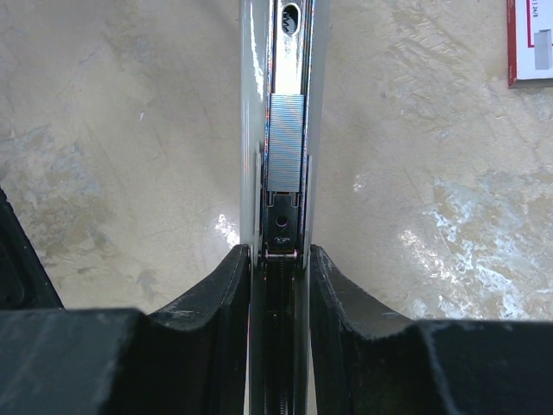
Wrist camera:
how far the spot at (391, 40) from the spot at (227, 88)
[A] 7.7 centimeters [B] 12.4 centimeters [C] 4.8 centimeters
[B] 12.4 centimeters
How much more remote from the camera is the spot at (78, 17) than the spot at (212, 37)?
[A] 7.7 centimeters [B] 4.2 centimeters
[B] 4.2 centimeters
From the camera, how far is the spot at (386, 26)?
[A] 37.9 centimeters [B] 23.8 centimeters
[B] 23.8 centimeters
Estimate how far from the lens the spot at (391, 40) is.
[A] 23.5 centimeters [B] 33.8 centimeters [C] 16.3 centimeters [D] 11.4 centimeters
[A] 23.5 centimeters
Work out how far the spot at (299, 87) is from the spot at (386, 26).
[A] 34.8 centimeters [B] 16.3 centimeters [C] 7.6 centimeters
[B] 16.3 centimeters
